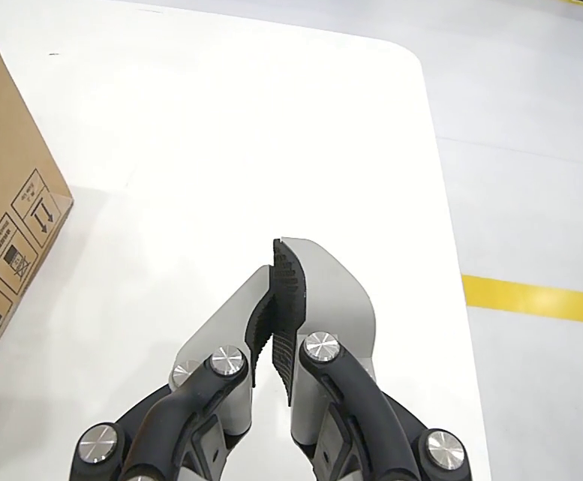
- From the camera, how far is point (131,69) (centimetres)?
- around 40.2 cm
